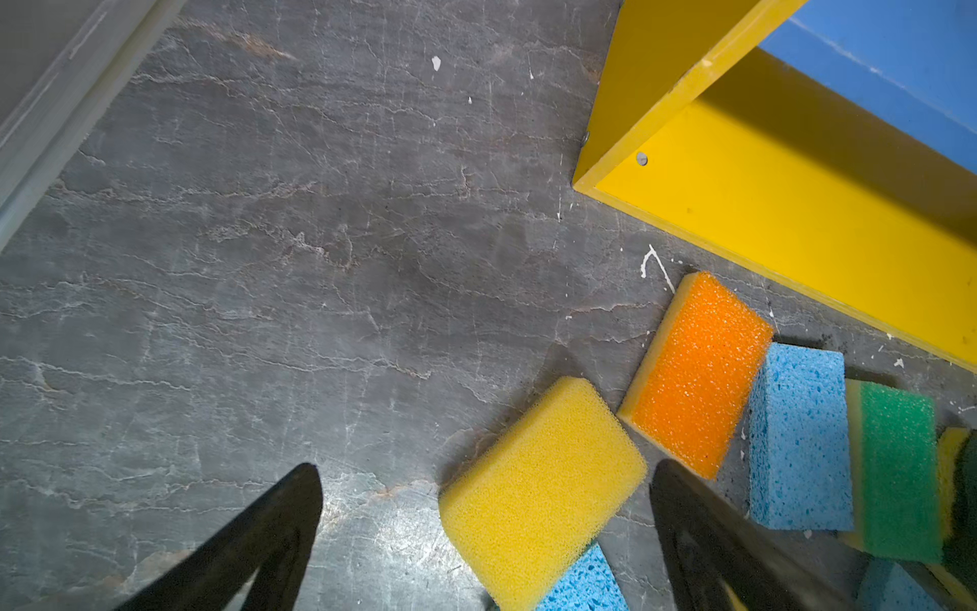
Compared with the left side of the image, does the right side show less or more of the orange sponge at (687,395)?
more
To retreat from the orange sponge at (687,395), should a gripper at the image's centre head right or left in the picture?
left
